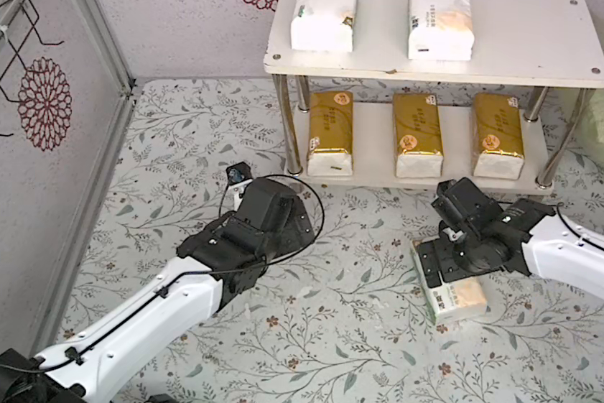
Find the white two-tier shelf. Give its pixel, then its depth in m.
(503, 117), 0.986 m
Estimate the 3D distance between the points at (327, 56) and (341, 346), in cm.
46.3
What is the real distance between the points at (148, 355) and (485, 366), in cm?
54.7
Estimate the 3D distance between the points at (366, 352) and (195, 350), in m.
0.274
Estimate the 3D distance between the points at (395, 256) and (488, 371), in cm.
23.9
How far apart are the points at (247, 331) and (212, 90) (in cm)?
57.0
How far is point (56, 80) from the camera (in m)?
1.014
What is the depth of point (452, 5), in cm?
77.3
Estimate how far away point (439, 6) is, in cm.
76.9
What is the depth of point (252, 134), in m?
1.139
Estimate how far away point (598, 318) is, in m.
0.889
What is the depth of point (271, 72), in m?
0.797
